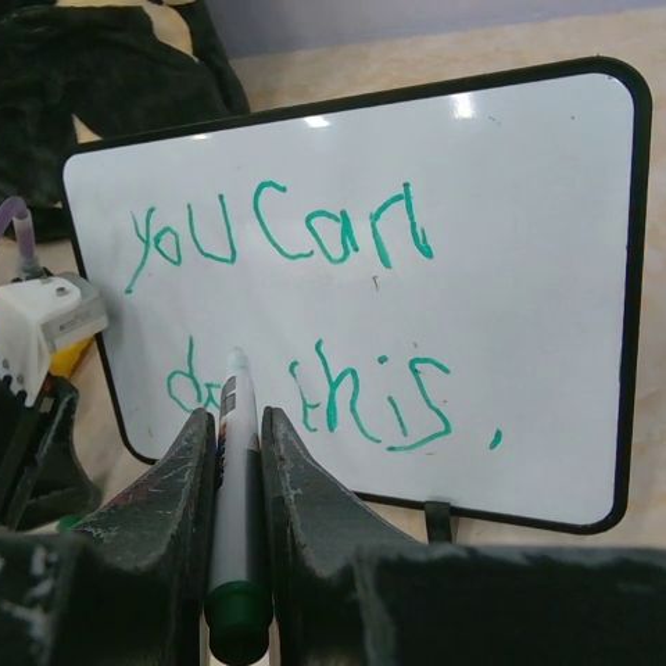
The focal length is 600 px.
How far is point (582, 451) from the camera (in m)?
0.277
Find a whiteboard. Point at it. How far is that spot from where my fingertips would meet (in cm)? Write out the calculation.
Where the fingertips would meet: pixel (244, 420), depth ≈ 14.9 cm
Whiteboard: pixel (387, 236), depth ≈ 28.0 cm
Forward = object depth − fingertip depth = 28.0 − 14.9 = 13.1 cm
Right of the fingertips ≈ 6.3 cm
Down from the fingertips ≈ -6.7 cm
Distance = √(forward² + right² + down²) = √(13.1² + 6.3² + (-6.7)²) = 16.0 cm
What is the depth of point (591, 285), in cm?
25.0
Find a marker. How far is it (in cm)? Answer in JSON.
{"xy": [236, 609], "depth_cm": 8.3}
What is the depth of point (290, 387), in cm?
33.6
